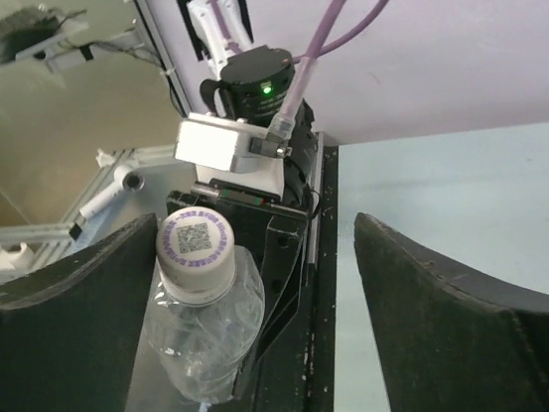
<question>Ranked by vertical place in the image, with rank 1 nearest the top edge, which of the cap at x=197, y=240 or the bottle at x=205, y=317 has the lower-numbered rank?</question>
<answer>the cap</answer>
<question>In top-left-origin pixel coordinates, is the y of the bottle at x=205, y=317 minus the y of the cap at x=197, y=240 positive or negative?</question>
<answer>positive</answer>
